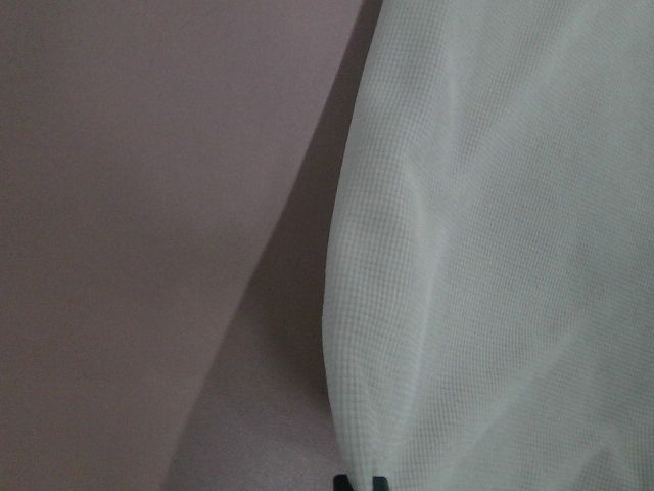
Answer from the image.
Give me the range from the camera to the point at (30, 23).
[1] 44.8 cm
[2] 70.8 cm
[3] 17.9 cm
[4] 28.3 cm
[3] 17.9 cm
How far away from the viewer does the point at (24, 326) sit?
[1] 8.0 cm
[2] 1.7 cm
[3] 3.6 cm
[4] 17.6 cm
[4] 17.6 cm
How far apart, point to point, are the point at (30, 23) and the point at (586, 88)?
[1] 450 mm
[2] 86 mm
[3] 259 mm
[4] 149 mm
[3] 259 mm
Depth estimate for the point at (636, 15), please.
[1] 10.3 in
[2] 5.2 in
[1] 10.3 in
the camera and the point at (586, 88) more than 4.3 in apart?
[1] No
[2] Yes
[2] Yes
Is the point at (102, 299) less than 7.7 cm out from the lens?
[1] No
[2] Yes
[1] No
